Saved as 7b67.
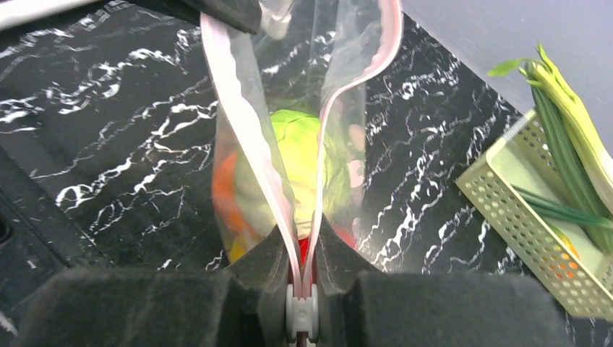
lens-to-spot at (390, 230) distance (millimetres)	453
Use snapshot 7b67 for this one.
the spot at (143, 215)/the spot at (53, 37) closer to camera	spot at (143, 215)
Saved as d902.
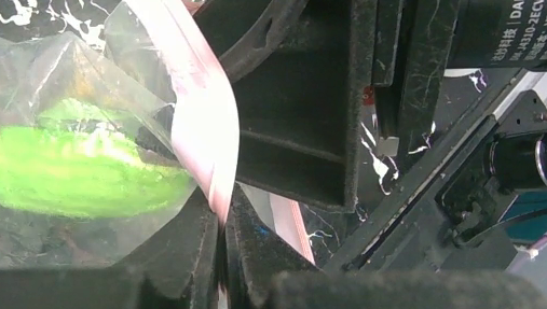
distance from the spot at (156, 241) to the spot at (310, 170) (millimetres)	73
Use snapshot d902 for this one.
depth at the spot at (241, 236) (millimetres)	97
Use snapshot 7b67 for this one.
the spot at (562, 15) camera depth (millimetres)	516
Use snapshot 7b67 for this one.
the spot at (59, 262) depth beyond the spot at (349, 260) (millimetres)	244
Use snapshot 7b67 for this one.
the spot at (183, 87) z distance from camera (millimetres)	452
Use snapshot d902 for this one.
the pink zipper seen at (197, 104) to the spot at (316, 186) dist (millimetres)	48
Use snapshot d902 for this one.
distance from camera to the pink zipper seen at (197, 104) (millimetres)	136
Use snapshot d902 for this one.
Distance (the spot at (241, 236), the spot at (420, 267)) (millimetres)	417
